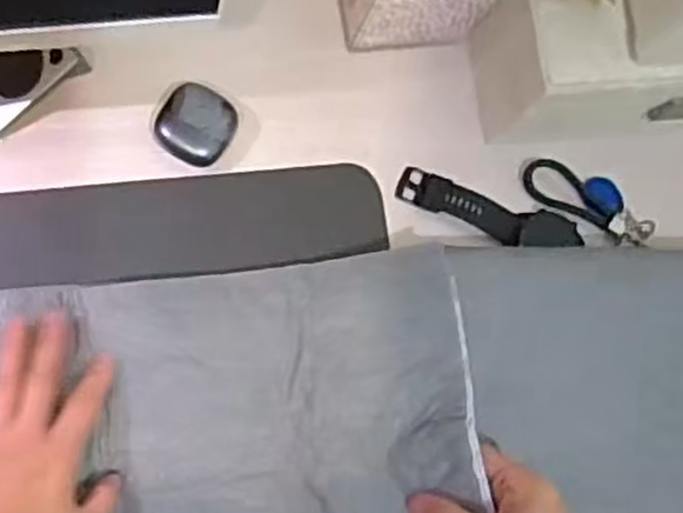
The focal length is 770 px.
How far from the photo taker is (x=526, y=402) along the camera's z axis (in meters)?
0.54

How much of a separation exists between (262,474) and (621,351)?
0.801 ft

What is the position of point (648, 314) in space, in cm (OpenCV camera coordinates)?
(18.9, 4.2, 54.1)

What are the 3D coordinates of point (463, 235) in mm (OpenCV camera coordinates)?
(82, -11, 586)

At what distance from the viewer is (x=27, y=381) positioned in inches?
17.43

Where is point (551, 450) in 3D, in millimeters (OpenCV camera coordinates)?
(136, 131, 537)

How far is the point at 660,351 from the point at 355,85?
274mm

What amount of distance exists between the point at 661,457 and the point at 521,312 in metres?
0.13

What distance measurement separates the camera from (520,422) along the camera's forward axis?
537mm

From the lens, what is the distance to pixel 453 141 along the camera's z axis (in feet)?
1.99

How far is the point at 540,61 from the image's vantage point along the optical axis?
0.55m

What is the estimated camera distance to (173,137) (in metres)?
0.54

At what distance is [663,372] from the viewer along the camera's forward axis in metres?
0.54

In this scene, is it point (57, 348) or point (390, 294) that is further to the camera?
point (390, 294)

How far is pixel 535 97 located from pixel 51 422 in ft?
1.22

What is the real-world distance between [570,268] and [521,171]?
0.10 meters

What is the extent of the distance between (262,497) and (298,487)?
0.02m

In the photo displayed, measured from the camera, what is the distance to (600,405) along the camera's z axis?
0.54m

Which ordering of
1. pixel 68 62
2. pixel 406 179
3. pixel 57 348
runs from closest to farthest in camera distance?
pixel 57 348 → pixel 68 62 → pixel 406 179

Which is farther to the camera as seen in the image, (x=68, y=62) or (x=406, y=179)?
(x=406, y=179)

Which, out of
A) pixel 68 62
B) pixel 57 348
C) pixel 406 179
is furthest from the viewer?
pixel 406 179

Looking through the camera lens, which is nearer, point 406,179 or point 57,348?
point 57,348

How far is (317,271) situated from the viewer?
20.76 inches
